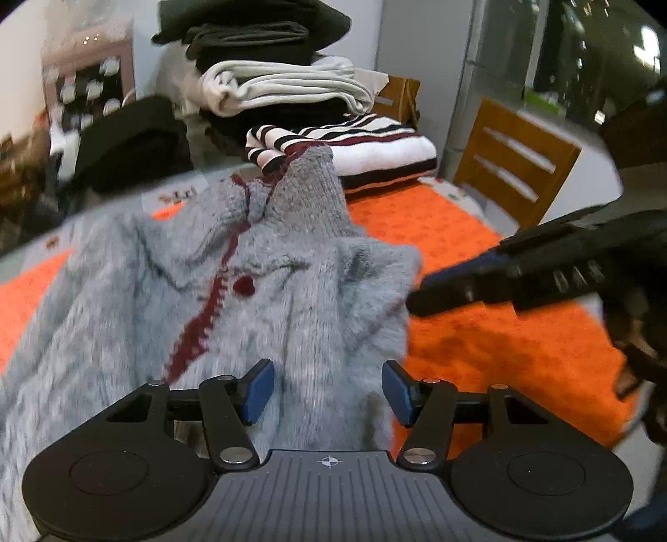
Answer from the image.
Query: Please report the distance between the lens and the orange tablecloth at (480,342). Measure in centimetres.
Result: 24 centimetres
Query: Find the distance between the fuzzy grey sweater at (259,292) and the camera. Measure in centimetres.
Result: 24 centimetres
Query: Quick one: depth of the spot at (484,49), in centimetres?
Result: 80 centimetres
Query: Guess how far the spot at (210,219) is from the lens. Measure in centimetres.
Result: 27 centimetres
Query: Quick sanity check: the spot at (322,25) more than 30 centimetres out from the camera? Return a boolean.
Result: True
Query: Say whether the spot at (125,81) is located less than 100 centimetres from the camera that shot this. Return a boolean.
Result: True
